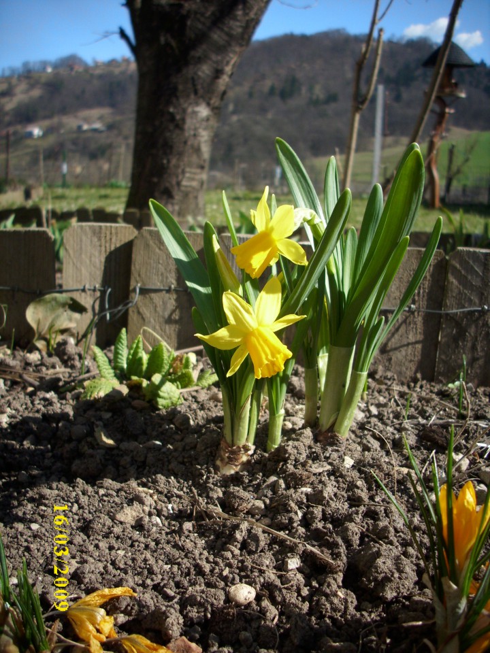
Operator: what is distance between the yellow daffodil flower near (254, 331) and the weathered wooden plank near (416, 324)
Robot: I get 302 millimetres.
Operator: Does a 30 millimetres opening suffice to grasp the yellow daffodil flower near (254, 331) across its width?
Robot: no
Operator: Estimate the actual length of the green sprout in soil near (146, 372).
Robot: 104 millimetres.
